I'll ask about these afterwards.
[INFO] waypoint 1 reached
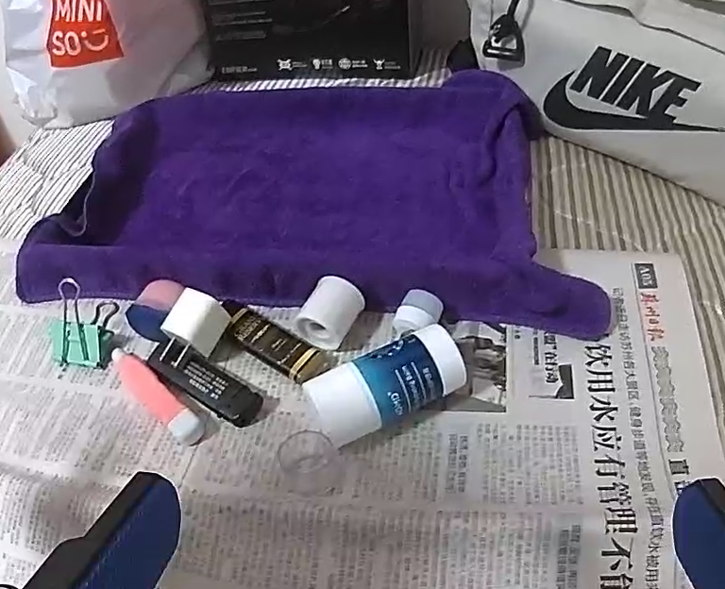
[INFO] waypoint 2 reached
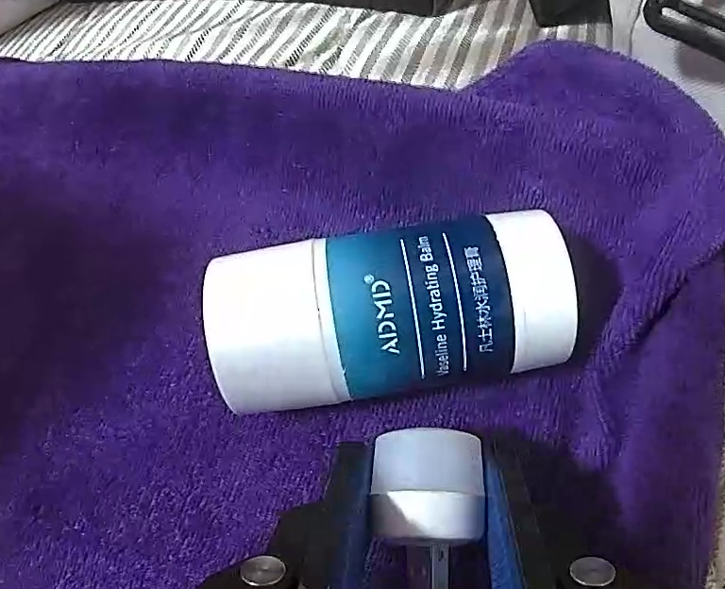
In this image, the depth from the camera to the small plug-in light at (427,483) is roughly 10.3 centimeters.
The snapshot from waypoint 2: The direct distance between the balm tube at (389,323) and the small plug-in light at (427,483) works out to 3.1 centimeters.
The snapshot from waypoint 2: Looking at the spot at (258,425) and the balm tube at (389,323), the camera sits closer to the balm tube at (389,323).
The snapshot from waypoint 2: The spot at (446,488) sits 10.3 centimeters from the camera.
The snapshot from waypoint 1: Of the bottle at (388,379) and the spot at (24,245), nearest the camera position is the bottle at (388,379).
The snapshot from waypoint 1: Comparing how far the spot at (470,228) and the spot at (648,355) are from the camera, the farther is the spot at (470,228).
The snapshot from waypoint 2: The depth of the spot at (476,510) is 10.3 centimeters.
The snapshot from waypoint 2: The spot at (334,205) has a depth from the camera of 15.8 centimeters.
